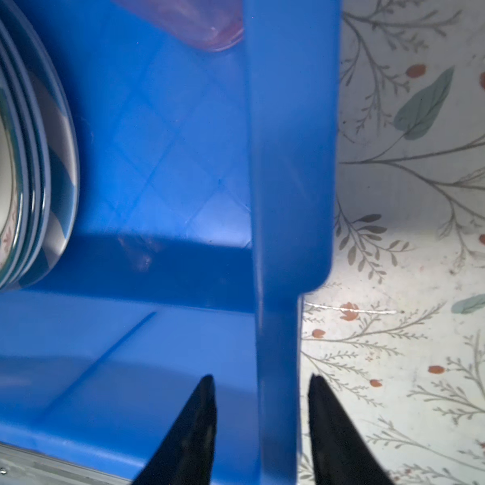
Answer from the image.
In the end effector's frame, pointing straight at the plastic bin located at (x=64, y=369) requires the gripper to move down.
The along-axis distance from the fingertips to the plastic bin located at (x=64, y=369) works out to 1.3 in.
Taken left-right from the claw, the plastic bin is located 3.9 in left.
